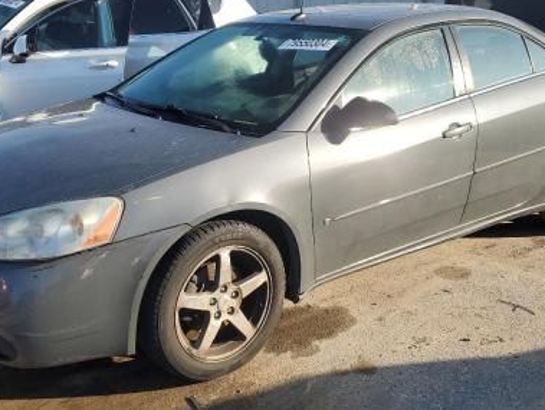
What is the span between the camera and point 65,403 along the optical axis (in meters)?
3.21

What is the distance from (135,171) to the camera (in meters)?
3.11

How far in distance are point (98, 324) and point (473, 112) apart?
2382 millimetres

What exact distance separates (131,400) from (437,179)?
6.38ft

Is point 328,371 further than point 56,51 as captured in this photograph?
No

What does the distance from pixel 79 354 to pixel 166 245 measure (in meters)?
0.56

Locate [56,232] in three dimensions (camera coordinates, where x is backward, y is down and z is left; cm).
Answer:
(-288, 11, 84)

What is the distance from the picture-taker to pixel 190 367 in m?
3.20

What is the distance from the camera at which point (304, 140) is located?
3.46 metres

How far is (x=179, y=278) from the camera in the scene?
3.06 metres

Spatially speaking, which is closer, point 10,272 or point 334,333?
point 10,272

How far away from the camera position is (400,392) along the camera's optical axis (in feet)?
10.6

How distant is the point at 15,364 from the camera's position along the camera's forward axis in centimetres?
293

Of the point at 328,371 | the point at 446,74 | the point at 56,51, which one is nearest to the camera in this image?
the point at 328,371

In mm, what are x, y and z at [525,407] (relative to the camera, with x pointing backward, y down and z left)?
(-3112, 856, -1069)

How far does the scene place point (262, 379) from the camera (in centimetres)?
337

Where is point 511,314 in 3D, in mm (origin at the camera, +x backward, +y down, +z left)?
(-3962, 589, -1287)

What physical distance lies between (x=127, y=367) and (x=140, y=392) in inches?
9.3

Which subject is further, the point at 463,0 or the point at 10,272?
the point at 463,0

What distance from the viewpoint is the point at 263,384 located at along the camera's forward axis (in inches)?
131

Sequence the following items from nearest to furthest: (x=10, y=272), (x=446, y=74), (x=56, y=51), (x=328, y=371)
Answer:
(x=10, y=272), (x=328, y=371), (x=446, y=74), (x=56, y=51)

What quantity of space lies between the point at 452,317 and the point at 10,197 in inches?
91.1

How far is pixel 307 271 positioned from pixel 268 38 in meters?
1.44
